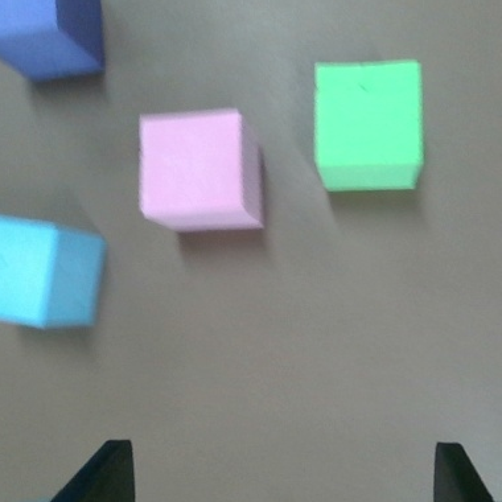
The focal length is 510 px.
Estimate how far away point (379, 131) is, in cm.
29.3
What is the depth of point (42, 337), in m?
0.371
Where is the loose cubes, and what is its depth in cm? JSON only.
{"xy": [202, 172], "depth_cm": 30.3}
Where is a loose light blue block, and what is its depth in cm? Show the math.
Pixel: (27, 267)
Opposite edges: (21, 325), (37, 221)
Size in pixels = √((37 - 21)² + (325 - 221)²) = 105 px
True size ≈ 6.4 cm
Depth = focal length × true size / size in pixels = 510 × 6.4 / 105 = 31.1 cm
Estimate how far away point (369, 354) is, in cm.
34.8
